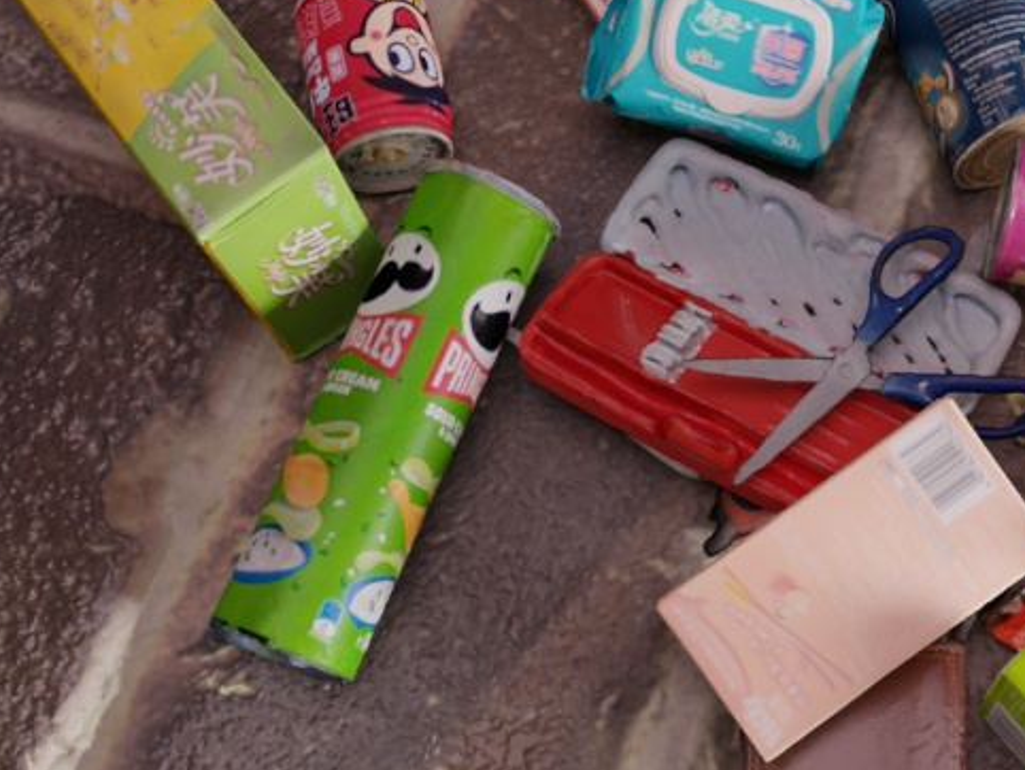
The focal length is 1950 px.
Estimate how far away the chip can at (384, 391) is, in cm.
88.8
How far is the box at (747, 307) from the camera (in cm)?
92.2
